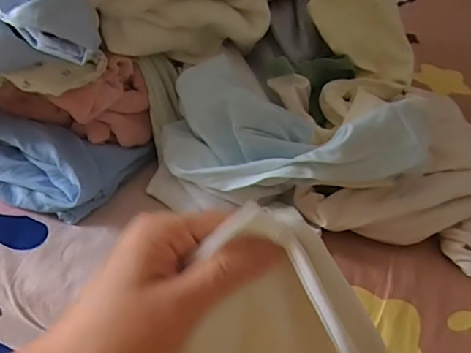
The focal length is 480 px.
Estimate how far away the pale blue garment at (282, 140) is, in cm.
51.2
